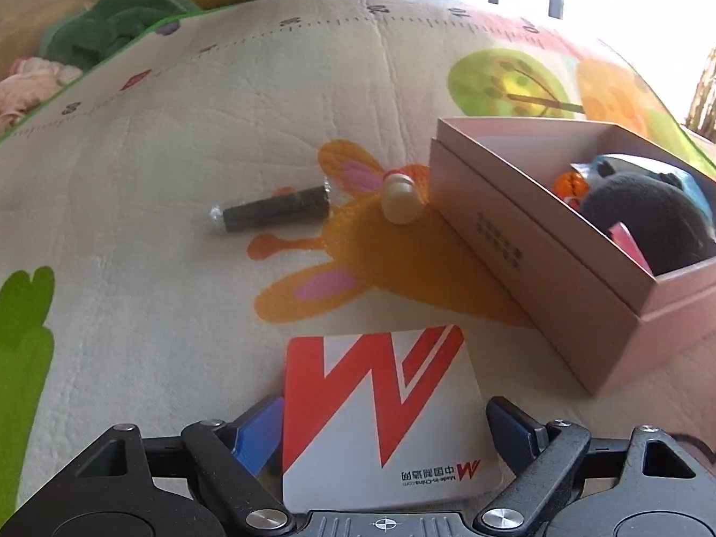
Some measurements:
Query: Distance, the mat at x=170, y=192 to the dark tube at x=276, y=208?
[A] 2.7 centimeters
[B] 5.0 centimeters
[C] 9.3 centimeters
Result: C
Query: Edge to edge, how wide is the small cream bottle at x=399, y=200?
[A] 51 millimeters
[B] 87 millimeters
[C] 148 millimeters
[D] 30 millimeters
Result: D
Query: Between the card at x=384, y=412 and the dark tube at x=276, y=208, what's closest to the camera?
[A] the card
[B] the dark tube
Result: A
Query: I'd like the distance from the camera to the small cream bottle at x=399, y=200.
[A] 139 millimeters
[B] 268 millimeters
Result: B
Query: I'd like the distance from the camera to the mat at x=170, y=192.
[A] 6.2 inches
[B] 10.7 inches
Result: B
